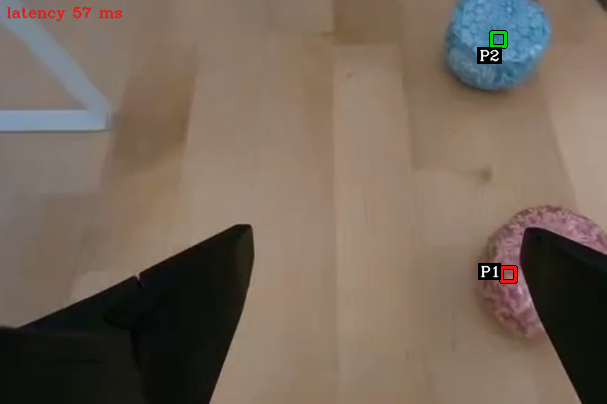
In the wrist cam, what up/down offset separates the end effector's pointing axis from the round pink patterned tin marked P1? 56 mm down in the wrist view.
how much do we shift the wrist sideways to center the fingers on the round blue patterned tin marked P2 Best guess: 83 mm to the right.
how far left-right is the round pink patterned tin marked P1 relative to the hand Roughly 64 mm to the right for the round pink patterned tin marked P1.
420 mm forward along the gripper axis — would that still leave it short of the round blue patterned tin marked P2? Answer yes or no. no
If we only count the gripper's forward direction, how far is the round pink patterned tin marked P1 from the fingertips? Roughly 71 mm ahead of the tips.
